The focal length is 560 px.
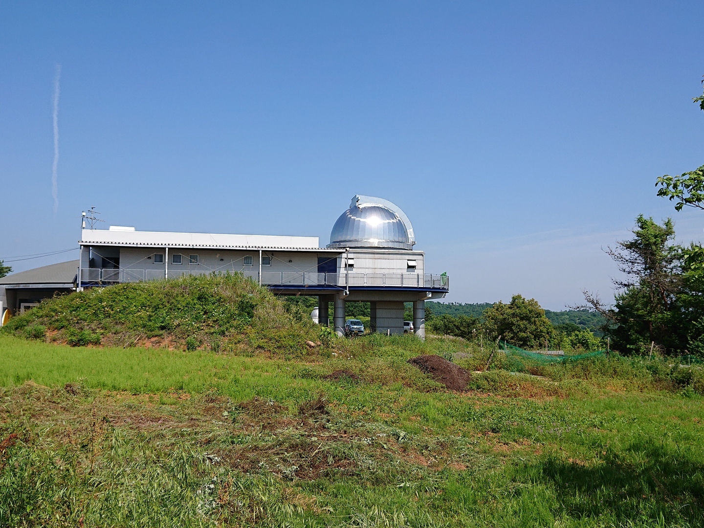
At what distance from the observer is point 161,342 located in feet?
72.8

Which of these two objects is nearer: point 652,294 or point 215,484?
point 215,484

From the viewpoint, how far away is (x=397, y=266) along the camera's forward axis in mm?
36062

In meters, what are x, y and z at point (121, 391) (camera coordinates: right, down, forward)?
(-5.10, 2.82, 12.16)

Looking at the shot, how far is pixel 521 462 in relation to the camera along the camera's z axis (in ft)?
25.6

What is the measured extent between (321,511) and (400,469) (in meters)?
1.75

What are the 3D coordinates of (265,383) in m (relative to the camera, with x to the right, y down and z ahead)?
(-2.17, 2.96, 13.82)

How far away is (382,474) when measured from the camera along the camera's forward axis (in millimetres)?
6976

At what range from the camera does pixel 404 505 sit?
233 inches

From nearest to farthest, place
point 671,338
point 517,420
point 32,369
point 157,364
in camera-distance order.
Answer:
point 517,420, point 32,369, point 157,364, point 671,338

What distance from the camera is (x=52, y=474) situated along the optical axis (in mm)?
4991

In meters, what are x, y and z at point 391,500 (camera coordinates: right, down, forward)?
(0.42, 2.55, 6.06)

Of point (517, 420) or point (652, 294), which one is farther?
point (652, 294)

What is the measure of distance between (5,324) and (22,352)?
10.6 meters

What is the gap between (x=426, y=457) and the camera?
7.98m

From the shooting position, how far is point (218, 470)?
6110 mm

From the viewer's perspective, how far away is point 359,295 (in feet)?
116

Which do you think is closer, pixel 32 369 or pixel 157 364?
pixel 32 369

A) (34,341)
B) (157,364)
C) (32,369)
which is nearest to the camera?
(32,369)

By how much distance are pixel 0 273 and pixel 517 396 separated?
189 feet

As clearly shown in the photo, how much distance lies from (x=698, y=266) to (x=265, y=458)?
5606 mm

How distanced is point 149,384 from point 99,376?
164 centimetres

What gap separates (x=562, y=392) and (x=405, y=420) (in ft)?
21.2
